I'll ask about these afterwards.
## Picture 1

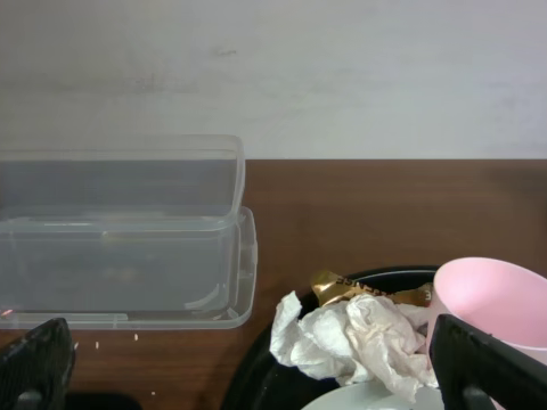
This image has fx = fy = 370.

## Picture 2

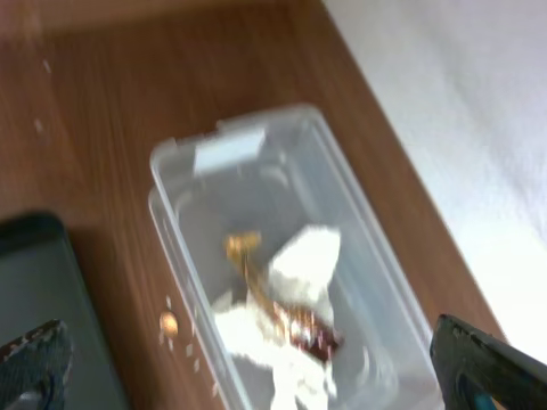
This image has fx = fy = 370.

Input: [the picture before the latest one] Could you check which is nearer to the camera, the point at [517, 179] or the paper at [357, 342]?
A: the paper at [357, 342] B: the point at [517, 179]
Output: A
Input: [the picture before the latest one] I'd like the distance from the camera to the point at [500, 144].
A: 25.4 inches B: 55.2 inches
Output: A
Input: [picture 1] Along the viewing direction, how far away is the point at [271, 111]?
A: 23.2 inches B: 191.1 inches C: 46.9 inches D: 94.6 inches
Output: A
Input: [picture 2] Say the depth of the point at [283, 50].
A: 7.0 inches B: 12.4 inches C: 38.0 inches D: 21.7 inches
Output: D
